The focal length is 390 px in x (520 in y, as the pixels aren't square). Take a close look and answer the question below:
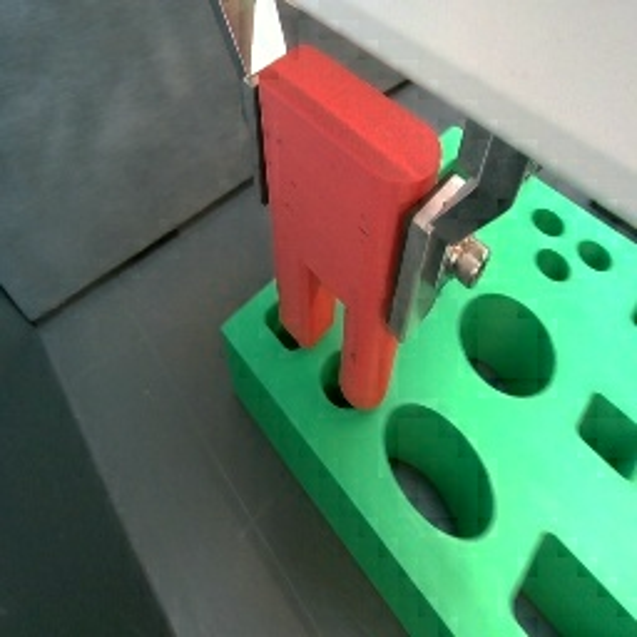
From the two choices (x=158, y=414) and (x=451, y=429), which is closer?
(x=451, y=429)

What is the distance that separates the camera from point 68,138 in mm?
271

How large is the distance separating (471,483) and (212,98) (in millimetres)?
288

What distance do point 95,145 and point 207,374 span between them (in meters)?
0.15

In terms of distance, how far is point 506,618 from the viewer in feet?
0.49

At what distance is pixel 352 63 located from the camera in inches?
15.53

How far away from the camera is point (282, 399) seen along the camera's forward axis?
19.2cm

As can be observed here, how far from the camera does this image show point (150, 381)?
252 millimetres

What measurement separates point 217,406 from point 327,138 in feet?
0.55

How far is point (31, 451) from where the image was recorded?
0.560 ft

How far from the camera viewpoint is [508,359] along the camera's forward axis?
248 millimetres

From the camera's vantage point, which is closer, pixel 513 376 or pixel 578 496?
pixel 578 496

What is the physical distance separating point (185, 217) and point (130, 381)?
11.4 cm

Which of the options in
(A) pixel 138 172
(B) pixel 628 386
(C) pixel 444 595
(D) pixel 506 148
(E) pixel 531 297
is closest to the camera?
(D) pixel 506 148

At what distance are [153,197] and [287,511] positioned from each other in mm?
206

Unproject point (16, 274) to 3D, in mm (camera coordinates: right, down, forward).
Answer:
(-198, -23, 259)

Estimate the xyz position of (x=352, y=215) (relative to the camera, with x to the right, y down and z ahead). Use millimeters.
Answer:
(13, -25, 121)

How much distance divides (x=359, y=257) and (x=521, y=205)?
0.640 feet

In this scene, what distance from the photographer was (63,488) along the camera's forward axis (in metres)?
0.18

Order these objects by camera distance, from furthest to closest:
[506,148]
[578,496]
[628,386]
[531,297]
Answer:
[531,297]
[628,386]
[578,496]
[506,148]

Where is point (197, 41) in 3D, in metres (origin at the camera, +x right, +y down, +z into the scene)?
(-0.092, -0.171, 0.314)

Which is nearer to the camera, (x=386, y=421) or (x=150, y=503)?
(x=386, y=421)

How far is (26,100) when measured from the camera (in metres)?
0.26
